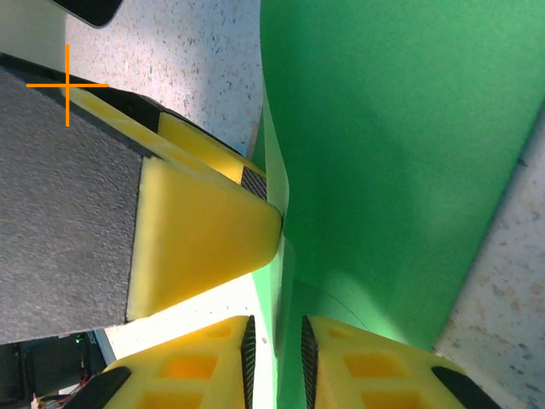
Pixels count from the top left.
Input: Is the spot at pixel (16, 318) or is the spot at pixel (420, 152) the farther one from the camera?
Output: the spot at pixel (420, 152)
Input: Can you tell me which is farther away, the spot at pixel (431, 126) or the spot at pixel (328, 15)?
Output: the spot at pixel (328, 15)
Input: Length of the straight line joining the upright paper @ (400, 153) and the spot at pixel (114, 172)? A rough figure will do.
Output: around 7 centimetres
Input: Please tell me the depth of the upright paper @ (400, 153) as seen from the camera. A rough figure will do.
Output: around 9 centimetres
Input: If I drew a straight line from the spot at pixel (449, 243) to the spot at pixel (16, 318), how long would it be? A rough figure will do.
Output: around 10 centimetres
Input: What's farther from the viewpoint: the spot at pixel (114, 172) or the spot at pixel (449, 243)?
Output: the spot at pixel (449, 243)
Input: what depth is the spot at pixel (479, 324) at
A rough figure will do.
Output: around 8 centimetres
